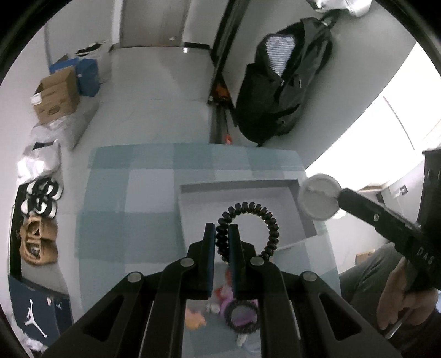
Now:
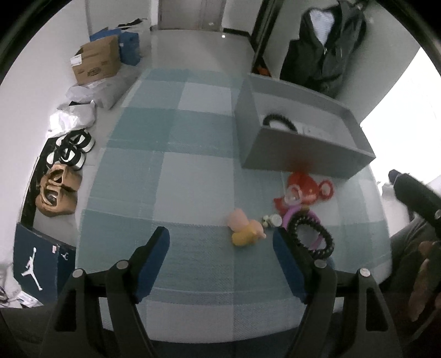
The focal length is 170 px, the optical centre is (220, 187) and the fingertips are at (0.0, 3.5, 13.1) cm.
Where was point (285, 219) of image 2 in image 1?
[222, 308]
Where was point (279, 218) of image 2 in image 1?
[217, 307]
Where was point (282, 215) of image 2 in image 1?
[220, 304]
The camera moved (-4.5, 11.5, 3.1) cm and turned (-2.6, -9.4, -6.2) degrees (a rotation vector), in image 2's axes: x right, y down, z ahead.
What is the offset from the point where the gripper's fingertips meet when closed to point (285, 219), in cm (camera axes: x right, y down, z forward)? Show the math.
Match in image 1: (222, 308)
Lens distortion: too large to triangulate
Estimated depth ≈ 15.1 cm
Right of the camera ≈ 6.1 cm
Down from the camera ≈ 3.0 cm
Offset = (right, down, depth) - fingertips = (6.1, 3.0, 15.1) - (0.0, 3.5, 13.1) = (6.1, -0.5, 2.0) cm
Between the fingers? no
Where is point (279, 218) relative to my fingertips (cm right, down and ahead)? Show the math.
Match in image 1: (217, 307)
Lens distortion: too large to triangulate
Estimated depth ≈ 15.2 cm
Right of the camera ≈ 5.6 cm
Down from the camera ≈ 2.9 cm
Offset = (right, down, depth) - fingertips = (5.6, 2.9, 15.2) - (0.0, 3.5, 13.1) = (5.6, -0.6, 2.1) cm
Between the fingers? no
